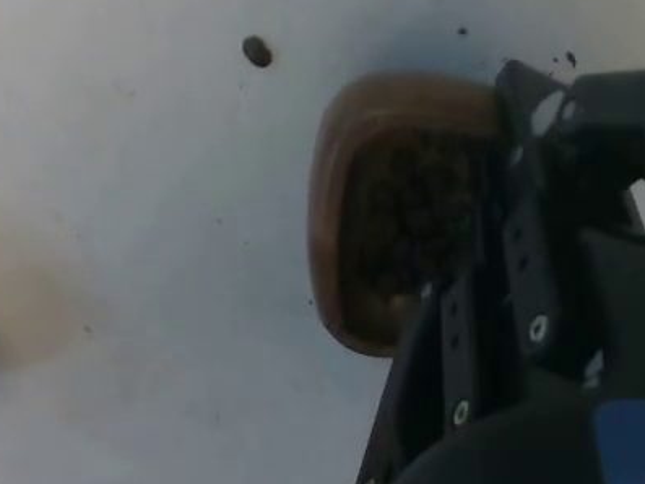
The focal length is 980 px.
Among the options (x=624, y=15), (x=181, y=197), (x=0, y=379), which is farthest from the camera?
(x=0, y=379)

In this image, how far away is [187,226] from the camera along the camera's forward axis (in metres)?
0.401

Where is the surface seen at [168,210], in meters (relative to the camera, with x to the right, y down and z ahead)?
(-0.061, -0.012, 0.395)

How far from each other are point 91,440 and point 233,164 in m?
0.215

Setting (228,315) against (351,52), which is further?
(228,315)

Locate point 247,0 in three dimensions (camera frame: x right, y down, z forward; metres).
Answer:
(-0.024, -0.078, 0.323)

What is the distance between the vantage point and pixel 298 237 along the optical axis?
0.400 m

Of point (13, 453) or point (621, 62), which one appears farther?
point (13, 453)

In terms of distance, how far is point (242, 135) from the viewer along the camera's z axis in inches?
14.32

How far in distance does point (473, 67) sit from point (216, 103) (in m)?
0.091

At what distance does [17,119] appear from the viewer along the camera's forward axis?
36.9 centimetres

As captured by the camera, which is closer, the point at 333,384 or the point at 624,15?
the point at 624,15

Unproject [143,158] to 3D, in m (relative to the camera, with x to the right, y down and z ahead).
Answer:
(-0.066, -0.031, 0.377)

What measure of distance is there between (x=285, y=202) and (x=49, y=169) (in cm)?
8.9

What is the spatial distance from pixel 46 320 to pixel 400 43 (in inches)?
8.59

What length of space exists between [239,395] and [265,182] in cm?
14.2

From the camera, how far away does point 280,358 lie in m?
0.458

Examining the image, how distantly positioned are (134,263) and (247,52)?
4.84 inches

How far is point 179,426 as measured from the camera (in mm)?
506

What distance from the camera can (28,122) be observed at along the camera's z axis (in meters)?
0.370

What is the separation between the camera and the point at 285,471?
1.733 feet

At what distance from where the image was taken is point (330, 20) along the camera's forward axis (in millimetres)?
325

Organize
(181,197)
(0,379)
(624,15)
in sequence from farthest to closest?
(0,379) > (181,197) > (624,15)
